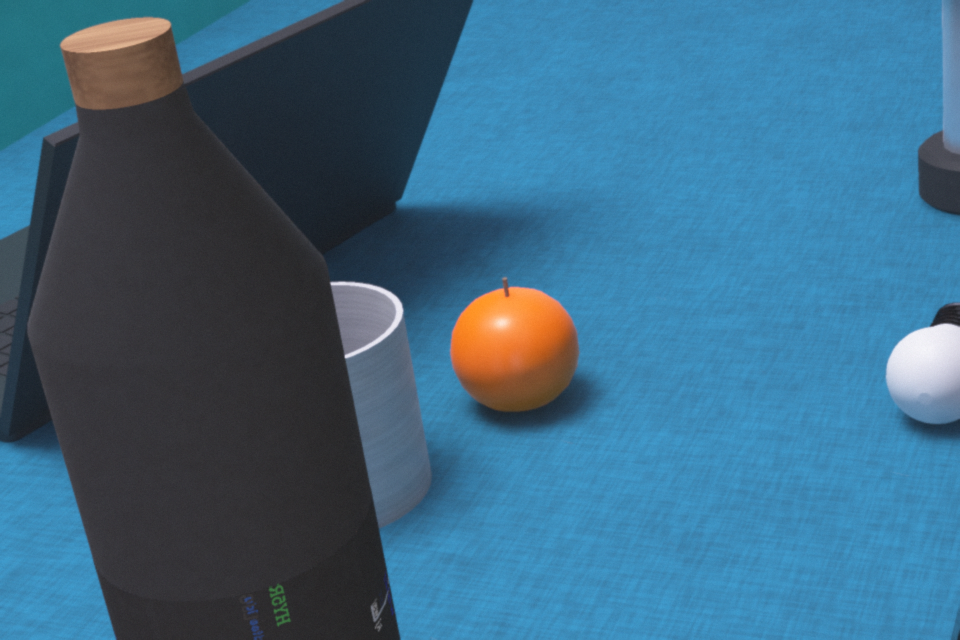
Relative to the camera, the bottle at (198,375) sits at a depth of 17 inches.
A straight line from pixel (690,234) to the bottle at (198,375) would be 25 inches long.
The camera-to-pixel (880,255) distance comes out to 38 inches.
